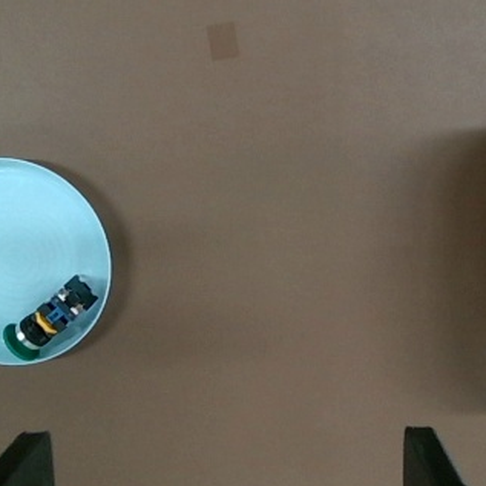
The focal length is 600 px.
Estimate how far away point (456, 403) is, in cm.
53.8
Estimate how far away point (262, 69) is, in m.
0.504
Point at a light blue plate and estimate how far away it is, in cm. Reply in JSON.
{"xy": [0, 230], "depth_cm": 53.4}
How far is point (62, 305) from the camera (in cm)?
50.4
